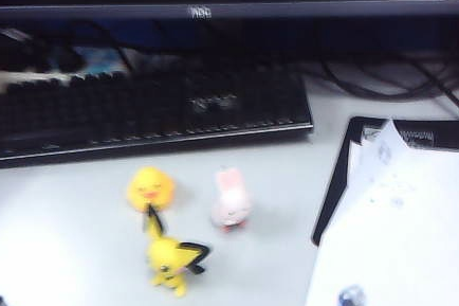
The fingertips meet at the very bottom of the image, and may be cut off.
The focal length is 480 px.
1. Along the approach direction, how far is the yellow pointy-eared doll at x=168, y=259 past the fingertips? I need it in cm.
19.2 centimetres.
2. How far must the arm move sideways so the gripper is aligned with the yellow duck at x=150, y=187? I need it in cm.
6.0 centimetres to the left.
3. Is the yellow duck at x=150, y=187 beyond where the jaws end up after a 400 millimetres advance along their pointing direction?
No.
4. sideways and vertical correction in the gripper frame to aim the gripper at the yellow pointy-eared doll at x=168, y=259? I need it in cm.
3.2 centimetres to the left, then 20.6 centimetres down.
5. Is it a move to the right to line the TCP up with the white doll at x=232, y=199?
Yes.
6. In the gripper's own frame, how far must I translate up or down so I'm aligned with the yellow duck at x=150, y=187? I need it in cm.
21.6 centimetres down.
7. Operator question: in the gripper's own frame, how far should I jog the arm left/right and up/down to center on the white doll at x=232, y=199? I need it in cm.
1.6 centimetres to the right, then 18.9 centimetres down.
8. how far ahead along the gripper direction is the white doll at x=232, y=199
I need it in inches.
9.5 inches.
